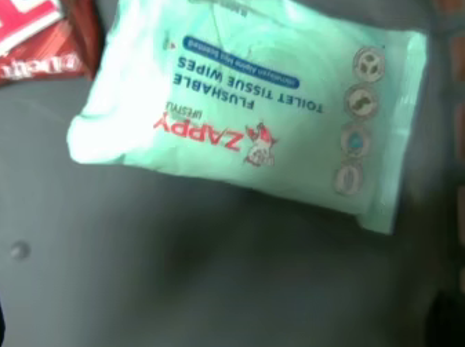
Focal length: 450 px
Tell me the along-axis distance from the gripper's tips to the pale green packet at (253, 95). Report lengths in millimeters. Number only.
98
Find the left/right offset of the pale green packet at (253, 95) relative to the tips of the gripper. Report lengths in millimeters.
17 to the right
On the wrist camera, does the arm need to shift up or down to be pointed dead at the pale green packet at (253, 95)?
up
